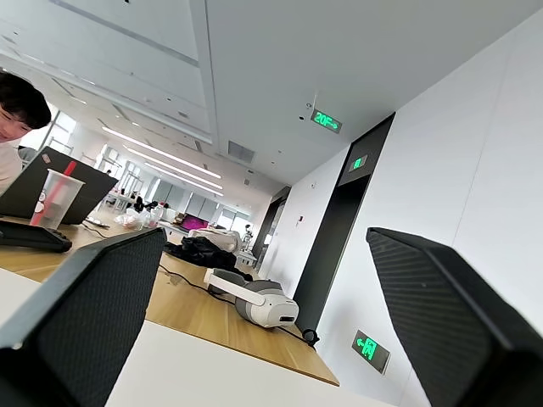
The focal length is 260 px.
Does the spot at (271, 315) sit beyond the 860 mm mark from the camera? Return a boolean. false
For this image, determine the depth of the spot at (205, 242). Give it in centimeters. It's roughly 137.5 cm from the lens.
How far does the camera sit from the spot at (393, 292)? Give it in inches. Approximately 3.2 in.
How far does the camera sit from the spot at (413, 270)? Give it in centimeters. 7.1 cm or so.
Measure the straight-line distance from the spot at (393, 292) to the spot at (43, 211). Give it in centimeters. Roughly 89.7 cm in a straight line.
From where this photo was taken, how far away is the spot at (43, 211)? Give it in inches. I'd say 27.4 in.
